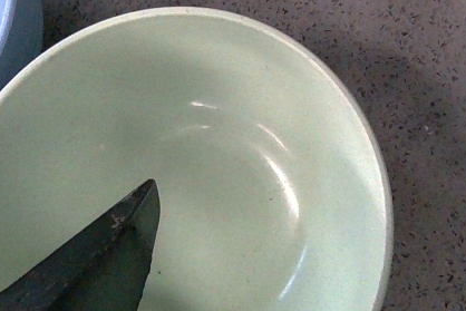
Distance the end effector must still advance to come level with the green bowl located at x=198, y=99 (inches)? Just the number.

3.0

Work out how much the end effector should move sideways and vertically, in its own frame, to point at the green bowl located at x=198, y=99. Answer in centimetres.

left by 4.7; down by 2.2

